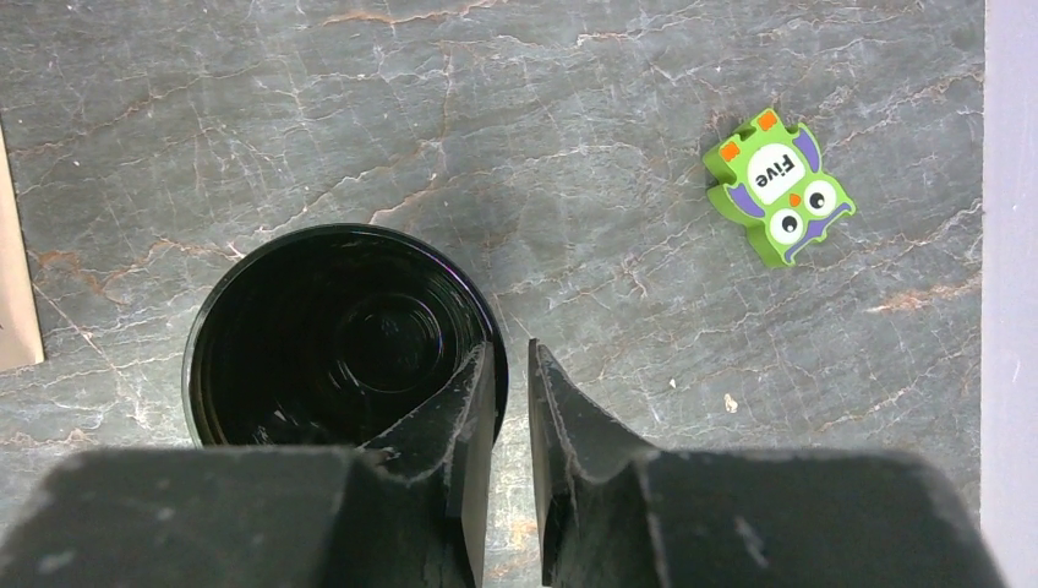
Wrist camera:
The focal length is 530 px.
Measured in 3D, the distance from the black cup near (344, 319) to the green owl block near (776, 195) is 211 mm.
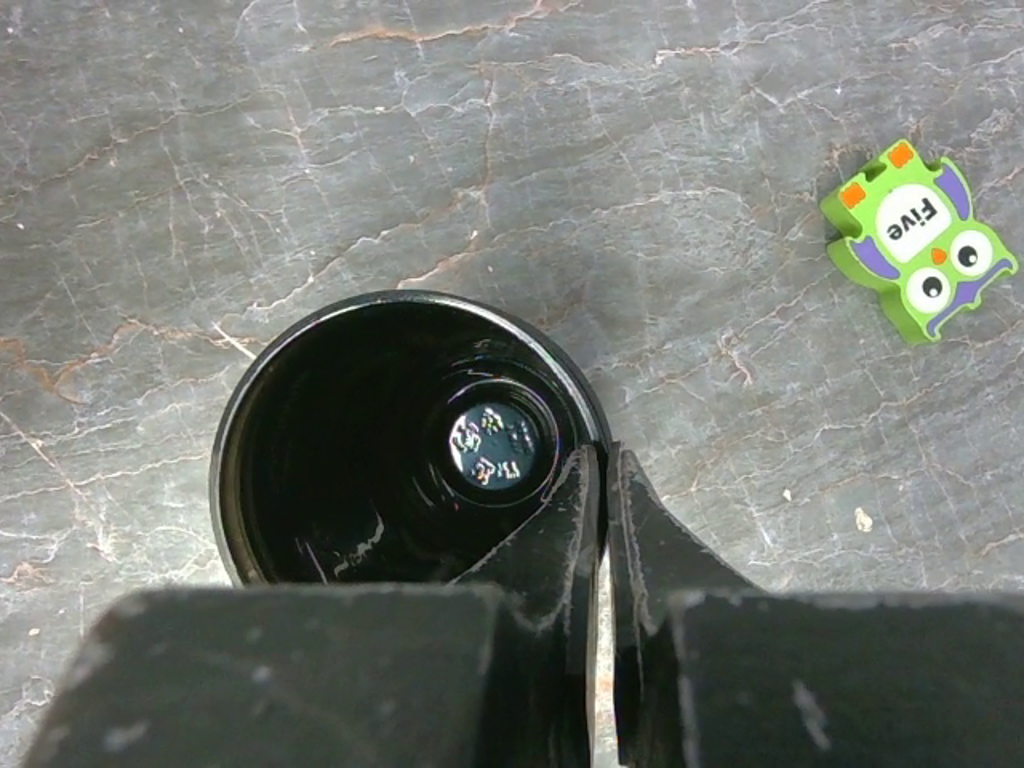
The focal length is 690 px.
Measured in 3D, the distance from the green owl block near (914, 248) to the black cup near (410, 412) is 195 mm.
